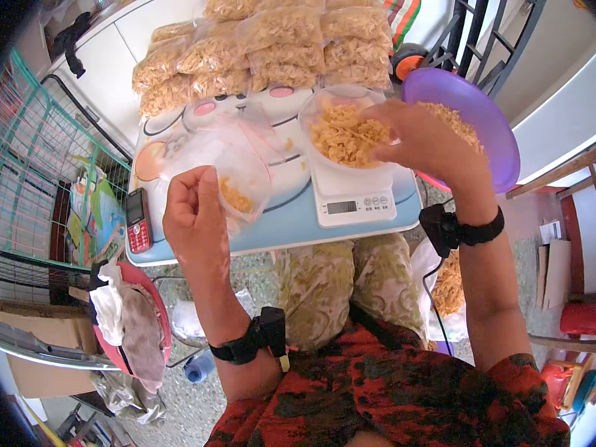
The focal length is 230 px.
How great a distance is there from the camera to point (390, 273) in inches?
15.78

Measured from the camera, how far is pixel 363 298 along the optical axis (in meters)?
0.429

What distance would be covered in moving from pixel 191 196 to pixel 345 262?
0.855 ft

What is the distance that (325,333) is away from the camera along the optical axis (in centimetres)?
35.0

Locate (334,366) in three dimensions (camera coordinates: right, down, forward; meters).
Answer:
(0.044, 0.186, 0.253)

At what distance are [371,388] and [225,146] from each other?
0.421 m

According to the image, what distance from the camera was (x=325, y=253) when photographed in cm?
36.2

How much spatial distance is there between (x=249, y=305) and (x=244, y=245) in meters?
0.575

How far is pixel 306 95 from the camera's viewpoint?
430 millimetres

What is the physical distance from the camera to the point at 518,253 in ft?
2.745

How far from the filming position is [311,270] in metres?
0.358

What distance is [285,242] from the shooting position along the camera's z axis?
35.6cm

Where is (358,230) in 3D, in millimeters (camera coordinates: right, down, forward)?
(97, 12, 360)

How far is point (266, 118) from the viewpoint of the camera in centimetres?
41.7

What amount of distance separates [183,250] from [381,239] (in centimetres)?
34.4

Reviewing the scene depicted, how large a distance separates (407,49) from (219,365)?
1.416 m

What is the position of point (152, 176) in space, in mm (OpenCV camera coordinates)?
(-294, -93, 386)
